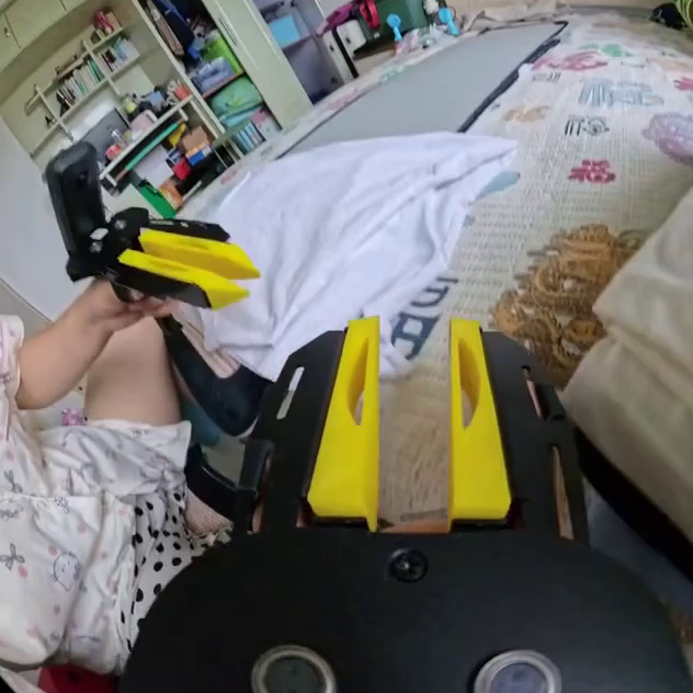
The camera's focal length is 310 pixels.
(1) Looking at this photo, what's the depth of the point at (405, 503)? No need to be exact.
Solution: 23 centimetres or so.
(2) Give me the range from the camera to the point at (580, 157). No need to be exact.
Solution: It's 30 centimetres away.
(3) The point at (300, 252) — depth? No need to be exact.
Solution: About 45 centimetres.
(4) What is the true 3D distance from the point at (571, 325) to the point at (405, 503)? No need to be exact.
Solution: Somewhere around 21 centimetres.
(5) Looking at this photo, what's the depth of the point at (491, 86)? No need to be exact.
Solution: The depth is 51 centimetres.
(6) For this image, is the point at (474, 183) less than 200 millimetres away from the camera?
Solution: no
